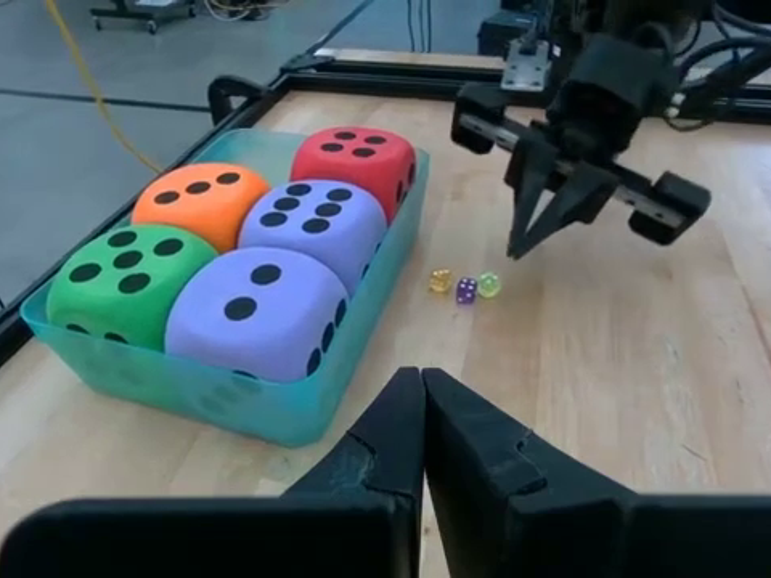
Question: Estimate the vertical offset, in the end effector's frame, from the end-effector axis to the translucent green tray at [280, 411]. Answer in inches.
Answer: down 3.6 in

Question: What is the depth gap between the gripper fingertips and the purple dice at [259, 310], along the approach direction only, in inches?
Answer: approximately 5.8 in

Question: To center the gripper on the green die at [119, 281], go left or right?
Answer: left

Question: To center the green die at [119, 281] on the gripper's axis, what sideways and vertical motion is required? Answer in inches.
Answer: left 5.8 in, down 1.4 in

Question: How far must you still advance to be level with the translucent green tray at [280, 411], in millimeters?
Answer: approximately 132 mm

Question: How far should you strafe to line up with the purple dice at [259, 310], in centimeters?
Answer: left 6.8 cm

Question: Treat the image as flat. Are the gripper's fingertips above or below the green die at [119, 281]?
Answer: below

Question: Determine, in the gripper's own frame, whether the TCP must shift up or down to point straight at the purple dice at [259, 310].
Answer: down

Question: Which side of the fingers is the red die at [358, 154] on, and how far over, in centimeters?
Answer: left 2.1 cm

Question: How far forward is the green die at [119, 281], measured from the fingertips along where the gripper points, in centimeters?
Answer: approximately 17.1 cm

